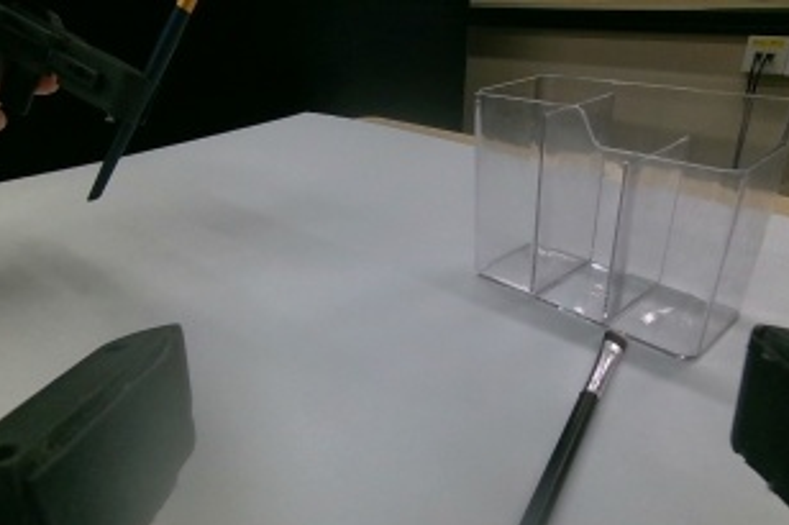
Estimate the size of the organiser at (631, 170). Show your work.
Real size ≈ 12.9 cm
Edges: (476, 200), (762, 230)
Size in the image = √((762 − 476)² + (230 − 200)²) = 288 px
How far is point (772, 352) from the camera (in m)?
0.077
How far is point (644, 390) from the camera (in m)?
0.225
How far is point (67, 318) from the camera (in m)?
0.296
